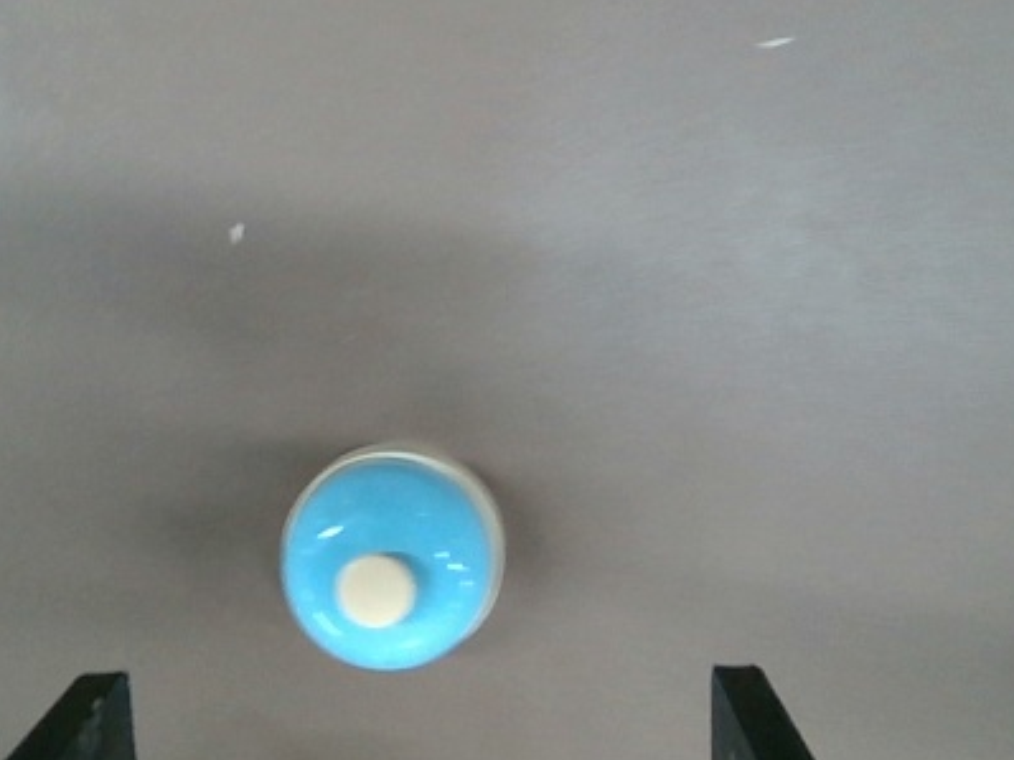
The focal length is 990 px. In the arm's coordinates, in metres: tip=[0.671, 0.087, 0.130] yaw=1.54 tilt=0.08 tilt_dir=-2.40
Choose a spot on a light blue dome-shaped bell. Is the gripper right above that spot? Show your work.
Light blue dome-shaped bell: pixel (392, 540)
Spot straight below the gripper: (464, 531)
Offset right in the image ≈ -0.018 m
Offset up in the image ≈ -0.001 m
Image right, in the arm's axes = (cos(yaw), sin(yaw)) = (cos(1.54), sin(1.54)) = (0.031, 1.000)
Image up, in the arm's axes = (-sin(yaw), cos(yaw)) = (-1.000, 0.031)
Move = offset right × image right + offset up × image up = -0.018 × (0.031, 1.000) + (-0.001) × (-1.000, 0.031) = (0.000, -0.018) m
Goal = tip + move = (0.671, 0.087) + (0.000, -0.018) = (0.671, 0.069) m
Length of the move = √(0.000² + (-0.018)²) = 0.018 m
Lined up (within 0.02 m)? 0.018 < 0.02, so yes
